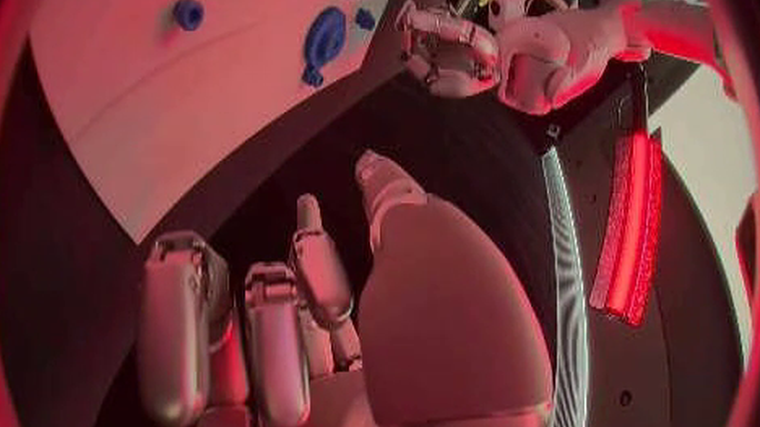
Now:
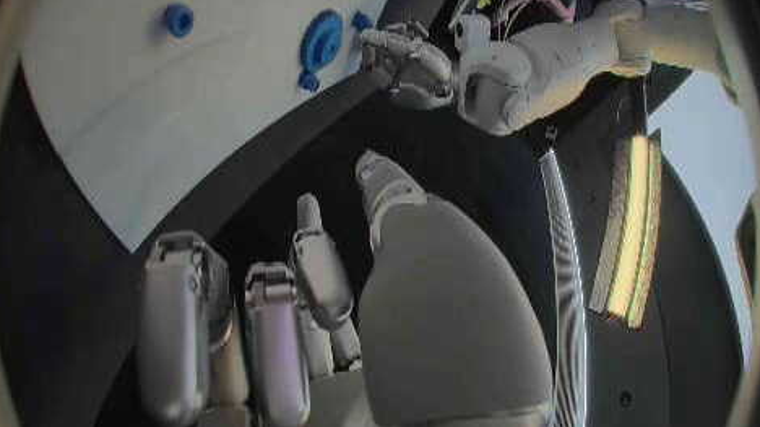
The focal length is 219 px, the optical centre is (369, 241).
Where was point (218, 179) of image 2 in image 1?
[221, 175]
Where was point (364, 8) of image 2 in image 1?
[367, 6]
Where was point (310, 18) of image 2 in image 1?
[315, 15]
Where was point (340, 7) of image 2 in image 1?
[343, 4]
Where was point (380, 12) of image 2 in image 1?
[383, 9]
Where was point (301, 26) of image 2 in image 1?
[306, 23]
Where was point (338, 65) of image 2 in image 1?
[341, 62]
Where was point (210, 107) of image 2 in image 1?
[215, 102]
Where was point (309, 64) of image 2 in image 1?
[313, 59]
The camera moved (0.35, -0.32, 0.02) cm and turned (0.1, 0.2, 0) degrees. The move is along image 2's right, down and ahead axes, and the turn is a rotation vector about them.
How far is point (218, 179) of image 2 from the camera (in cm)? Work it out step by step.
Same point in image 1: (221, 175)
Lens distortion: too large to triangulate
Depth ≈ 20.8 cm
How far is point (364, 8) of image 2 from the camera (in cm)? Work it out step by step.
Same point in image 1: (367, 6)
Lens distortion: small
Corrected for the turn = (367, 6) rotated by (-0.1, -0.2, 0) degrees = (366, 7)
Parallax in x = 366 - 364 = 2 px, too small to triangulate
Depth ≈ 22.9 cm
